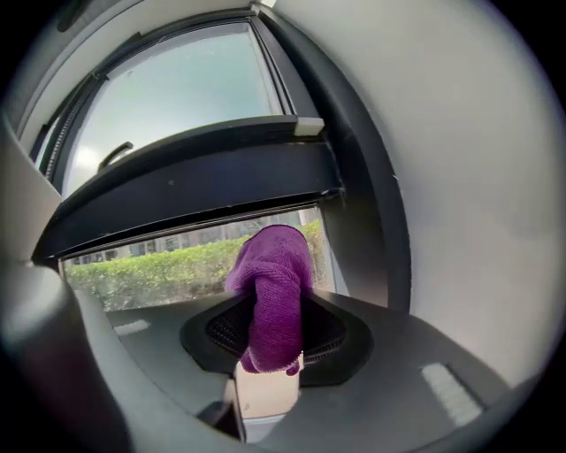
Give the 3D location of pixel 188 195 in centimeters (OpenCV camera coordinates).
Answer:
(-10.8, -3.1, 13.5)

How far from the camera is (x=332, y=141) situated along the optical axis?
0.153 meters

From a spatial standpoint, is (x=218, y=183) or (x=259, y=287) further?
(x=218, y=183)

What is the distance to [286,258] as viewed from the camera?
9.1 centimetres

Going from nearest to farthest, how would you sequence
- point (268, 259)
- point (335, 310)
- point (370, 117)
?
1. point (335, 310)
2. point (268, 259)
3. point (370, 117)

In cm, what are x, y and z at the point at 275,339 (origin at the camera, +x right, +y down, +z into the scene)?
(-0.4, 7.6, 7.0)

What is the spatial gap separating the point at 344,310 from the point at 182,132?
21.3 cm

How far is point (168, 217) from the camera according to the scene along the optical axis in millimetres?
130

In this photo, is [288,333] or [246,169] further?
[246,169]

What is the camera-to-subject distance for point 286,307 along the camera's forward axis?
7.7cm

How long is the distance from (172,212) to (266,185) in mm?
118

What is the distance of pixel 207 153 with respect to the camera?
13.6 cm

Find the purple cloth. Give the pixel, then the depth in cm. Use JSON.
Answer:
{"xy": [271, 292], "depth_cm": 7.8}

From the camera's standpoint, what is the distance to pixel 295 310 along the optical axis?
78 mm

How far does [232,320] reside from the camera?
0.063 metres

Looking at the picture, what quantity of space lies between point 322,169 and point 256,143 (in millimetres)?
87

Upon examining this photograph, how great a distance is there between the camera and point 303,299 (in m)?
0.082

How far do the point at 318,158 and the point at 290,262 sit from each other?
133mm
